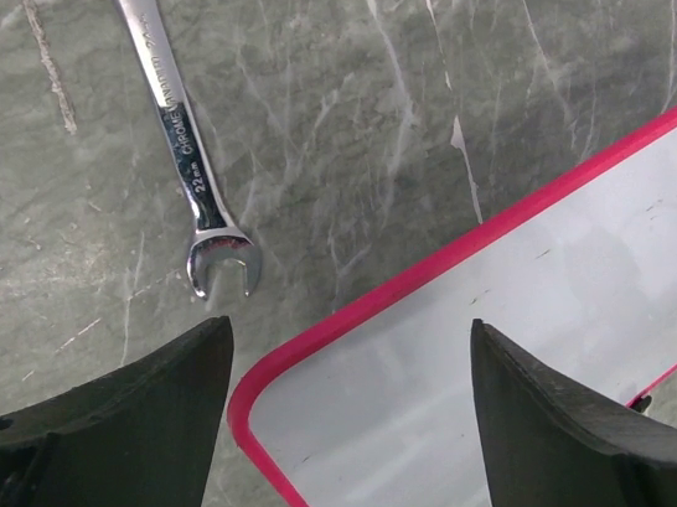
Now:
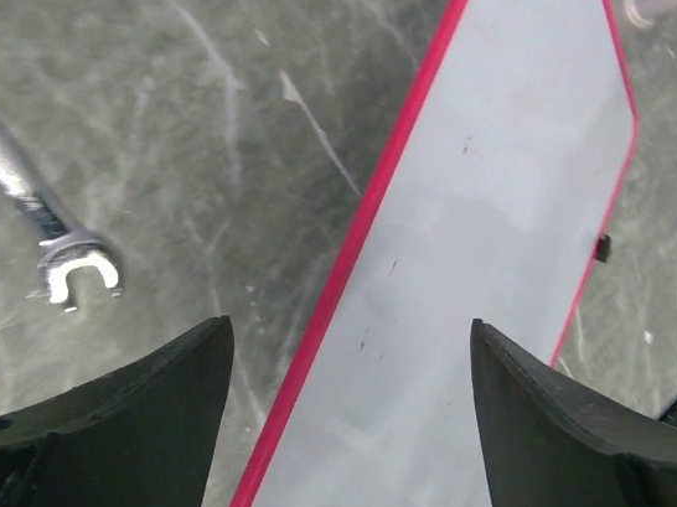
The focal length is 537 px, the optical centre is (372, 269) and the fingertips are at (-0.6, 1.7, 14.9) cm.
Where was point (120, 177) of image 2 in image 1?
[283, 181]
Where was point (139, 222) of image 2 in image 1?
[287, 229]
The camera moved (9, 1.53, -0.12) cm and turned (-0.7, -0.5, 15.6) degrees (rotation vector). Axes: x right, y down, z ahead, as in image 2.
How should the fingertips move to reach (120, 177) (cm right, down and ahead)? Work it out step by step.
Match in image 1: (283, 181)
Lens distortion: small
Corrected for the turn = (283, 181) rotated by (0.7, 0.5, -15.6) degrees = (266, 201)
Parallax in x = 266 - 120 = 146 px
Pixels from centre = 266 - 372 = -106 px
Depth = (focal length * move right - pixels from centre * move ahead) / parallax = (537 * 9 - (-106) * (-0.12)) / 146 = (4833 - 12.72) / 146 = 4820.28 / 146 = 33.0 cm
Right of the camera = (x - centre x) * depth / focal length = (120 - 372) * 33.0 / 537 = -15.5 cm
Down from the camera = (y - centre y) * depth / focal length = (177 - 269) * 33.0 / 537 = -5.7 cm
Offset = (right, down, depth) - fingertips = (-15.5, -5.7, 33.0) - (-0.6, 1.7, 14.9) = (-14.9, -7.4, 18.1) cm
Between the fingers? no
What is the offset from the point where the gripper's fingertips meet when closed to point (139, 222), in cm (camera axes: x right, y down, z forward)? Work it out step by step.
Match in image 1: (287, 229)
Lens distortion: small
Corrected for the turn = (287, 229) rotated by (0.7, 0.5, -15.6) degrees = (283, 246)
Parallax in x = 283 - 139 = 144 px
Pixels from centre = 283 - 372 = -89 px
Depth = (focal length * move right - pixels from centre * move ahead) / parallax = (537 * 9 - (-89) * (-0.12)) / 144 = (4833 - 10.68) / 144 = 4822.32 / 144 = 33.5 cm
Right of the camera: about -14.7 cm
Down from the camera: about -3.0 cm
Offset = (right, down, depth) - fingertips = (-14.7, -3.0, 33.5) - (-0.6, 1.7, 14.9) = (-14.1, -4.7, 18.6) cm
Between the fingers? no
